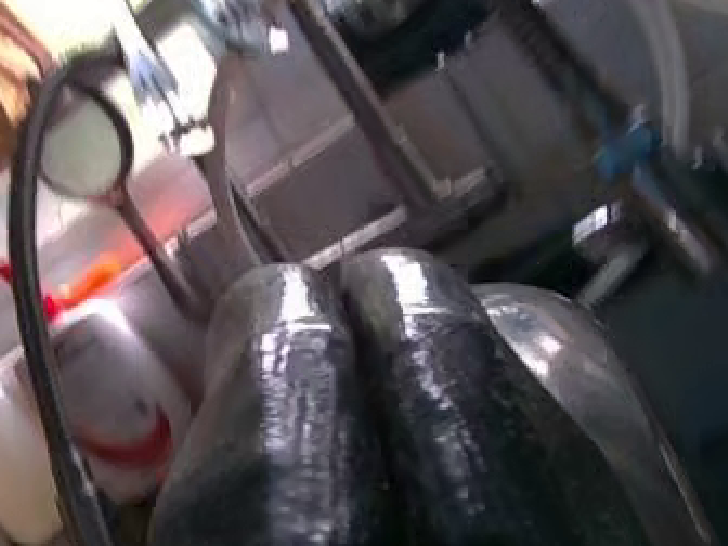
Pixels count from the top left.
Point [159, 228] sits 22 inches from the camera.
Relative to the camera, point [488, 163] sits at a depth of 18 inches.
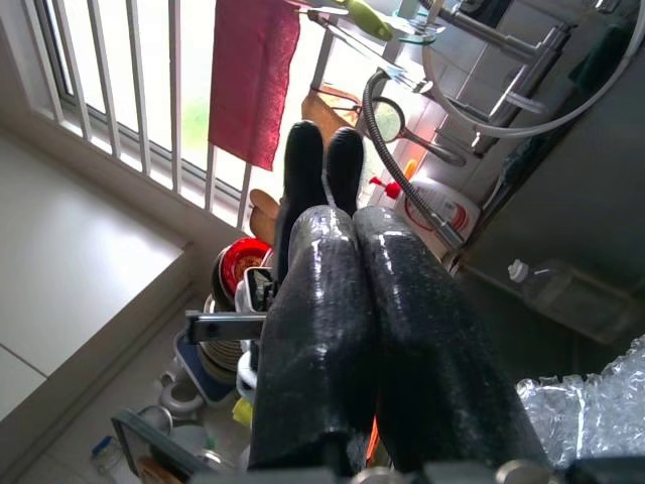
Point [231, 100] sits 31 inches from the camera.
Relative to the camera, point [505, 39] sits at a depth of 19 inches.
